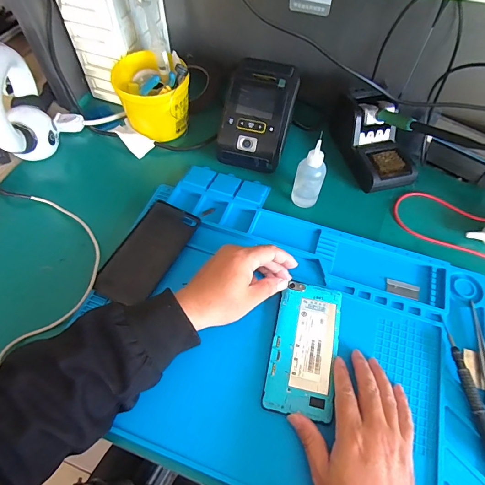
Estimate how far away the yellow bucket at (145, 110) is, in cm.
51.7
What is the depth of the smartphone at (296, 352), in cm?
36.5
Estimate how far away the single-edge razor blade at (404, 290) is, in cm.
41.3
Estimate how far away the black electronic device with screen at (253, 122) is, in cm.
49.7
